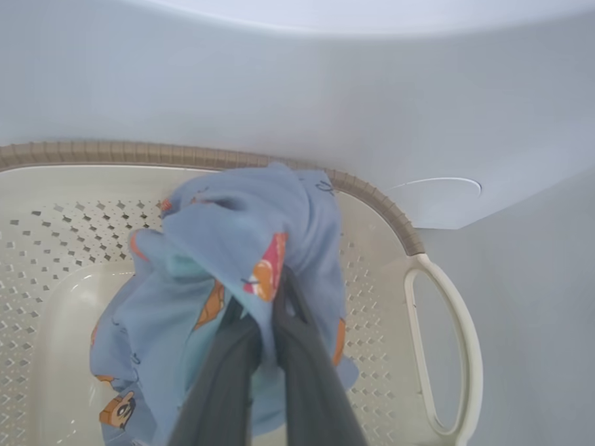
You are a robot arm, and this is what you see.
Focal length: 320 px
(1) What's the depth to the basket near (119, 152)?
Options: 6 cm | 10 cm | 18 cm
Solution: 18 cm
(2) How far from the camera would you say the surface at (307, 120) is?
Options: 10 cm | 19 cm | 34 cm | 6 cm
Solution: 19 cm
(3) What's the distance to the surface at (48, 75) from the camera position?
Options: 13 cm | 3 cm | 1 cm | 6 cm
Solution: 13 cm
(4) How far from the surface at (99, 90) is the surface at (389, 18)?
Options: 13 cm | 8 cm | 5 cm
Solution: 13 cm
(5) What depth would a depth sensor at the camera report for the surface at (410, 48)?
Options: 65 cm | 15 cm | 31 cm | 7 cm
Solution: 15 cm
